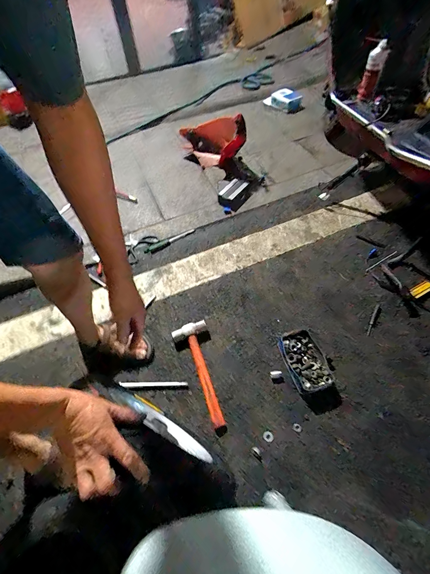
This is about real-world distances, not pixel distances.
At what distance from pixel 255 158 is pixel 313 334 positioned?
3.196 ft

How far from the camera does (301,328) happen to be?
2.969 feet

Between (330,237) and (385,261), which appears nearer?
(385,261)

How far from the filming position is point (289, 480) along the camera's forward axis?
68.4 cm

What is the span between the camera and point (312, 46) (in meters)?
1.804

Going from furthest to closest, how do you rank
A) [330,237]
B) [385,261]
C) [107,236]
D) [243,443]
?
[330,237]
[385,261]
[243,443]
[107,236]

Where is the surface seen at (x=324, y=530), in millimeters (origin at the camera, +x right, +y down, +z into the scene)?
(134, 297, 335)

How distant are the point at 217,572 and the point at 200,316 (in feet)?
2.293

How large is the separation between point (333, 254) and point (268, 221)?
319 millimetres

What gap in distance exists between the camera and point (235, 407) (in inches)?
30.83

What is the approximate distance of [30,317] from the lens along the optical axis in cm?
100.0

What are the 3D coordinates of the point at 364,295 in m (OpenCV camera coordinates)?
(0.536, 0.030, 0.984)

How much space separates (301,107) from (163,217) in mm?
1154

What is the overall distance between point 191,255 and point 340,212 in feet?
2.258

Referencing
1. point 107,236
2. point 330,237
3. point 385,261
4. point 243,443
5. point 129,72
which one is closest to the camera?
point 107,236

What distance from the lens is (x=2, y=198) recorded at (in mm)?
455

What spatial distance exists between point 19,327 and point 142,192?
31.78 inches

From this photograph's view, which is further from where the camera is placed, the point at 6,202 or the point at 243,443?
the point at 243,443

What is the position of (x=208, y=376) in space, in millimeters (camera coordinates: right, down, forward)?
(-19, 268, 827)

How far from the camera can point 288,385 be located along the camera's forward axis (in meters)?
0.798

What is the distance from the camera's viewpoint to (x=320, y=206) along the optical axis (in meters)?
1.239

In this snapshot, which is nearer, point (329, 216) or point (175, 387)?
point (175, 387)

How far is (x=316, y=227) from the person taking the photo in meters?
1.166
